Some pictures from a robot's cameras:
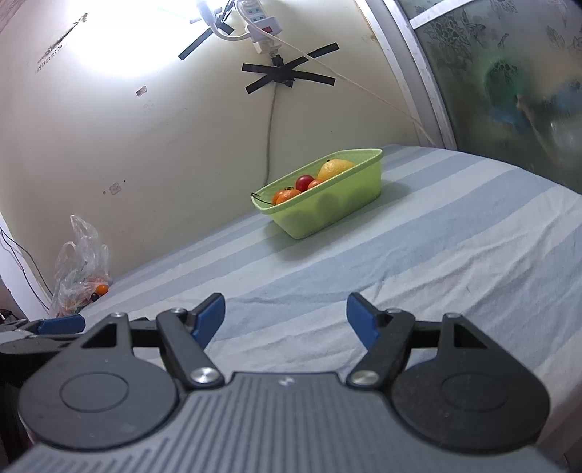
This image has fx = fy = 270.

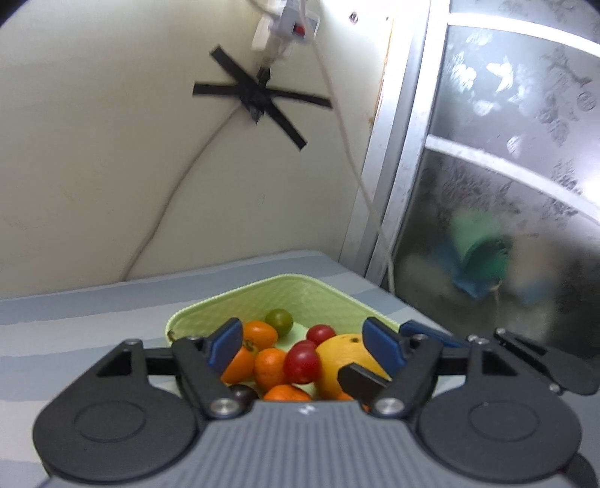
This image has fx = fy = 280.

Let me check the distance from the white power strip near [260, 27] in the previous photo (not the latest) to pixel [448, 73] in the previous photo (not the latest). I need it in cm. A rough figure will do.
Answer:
38 cm
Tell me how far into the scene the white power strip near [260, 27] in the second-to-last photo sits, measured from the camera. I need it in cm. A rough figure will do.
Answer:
42 cm
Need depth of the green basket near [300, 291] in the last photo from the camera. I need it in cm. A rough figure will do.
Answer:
29 cm
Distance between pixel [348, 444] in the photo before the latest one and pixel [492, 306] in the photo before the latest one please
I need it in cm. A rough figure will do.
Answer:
14 cm
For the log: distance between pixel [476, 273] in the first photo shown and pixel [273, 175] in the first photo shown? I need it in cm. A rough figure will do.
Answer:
50 cm
